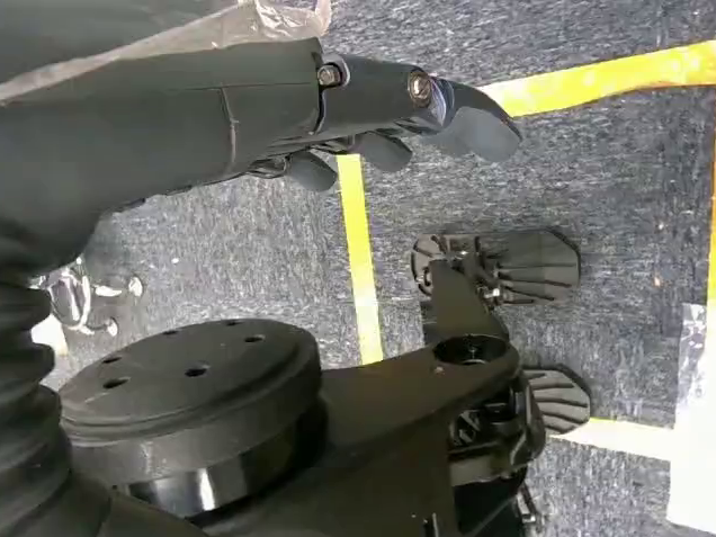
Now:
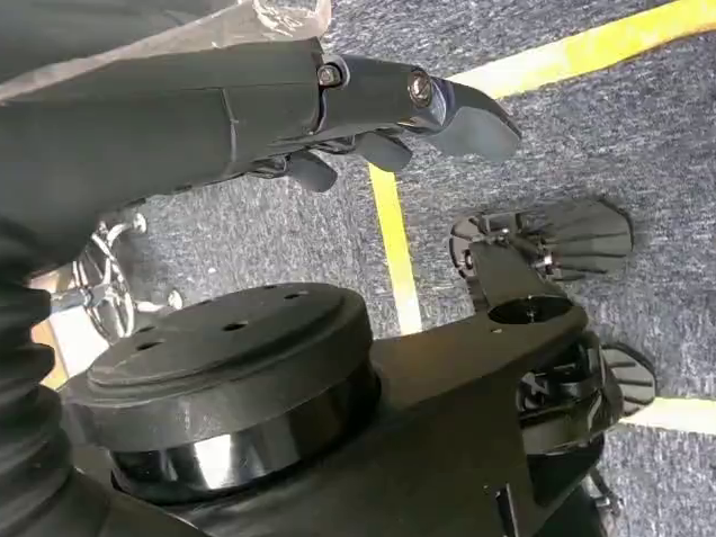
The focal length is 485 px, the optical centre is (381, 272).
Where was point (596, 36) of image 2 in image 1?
[560, 78]
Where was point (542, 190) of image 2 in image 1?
[501, 216]
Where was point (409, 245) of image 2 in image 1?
[372, 255]
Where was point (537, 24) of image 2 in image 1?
[508, 59]
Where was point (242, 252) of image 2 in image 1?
[207, 246]
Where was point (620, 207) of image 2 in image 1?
[571, 240]
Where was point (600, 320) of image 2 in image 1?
[545, 342]
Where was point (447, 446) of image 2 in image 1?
[381, 481]
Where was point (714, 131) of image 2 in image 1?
[658, 178]
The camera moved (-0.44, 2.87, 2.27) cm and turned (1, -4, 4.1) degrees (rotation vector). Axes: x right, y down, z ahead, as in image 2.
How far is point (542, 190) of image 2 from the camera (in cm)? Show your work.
In image 1: (501, 216)
Lens distortion: small
Corrected for the turn = (501, 216) rotated by (-1, 4, -4.1) degrees = (533, 214)
Shift in y = 214 − 190 = 24 px
Pixels from centre = 214 − 272 = -58 px
Depth = (focal length × move down − pixels from centre × move ahead) / shift = (485 × 2.87 − (-58) × 2.27) / 24 = (1391.95 − (-131.66)) / 24 = 1523.61 / 24 = 63.5 cm
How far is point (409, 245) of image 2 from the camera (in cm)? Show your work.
In image 1: (372, 255)
Lens distortion: small
Corrected for the turn = (372, 255) rotated by (-1, 4, -4.1) degrees = (405, 263)
Shift in y = 263 − 245 = 18 px
Pixels from centre = 263 − 272 = -9 px
Depth = (focal length × move down − pixels from centre × move ahead) / shift = (485 × 2.87 − (-9) × 2.27) / 18 = (1391.95 − (-20.43)) / 18 = 1412.38 / 18 = 78.5 cm
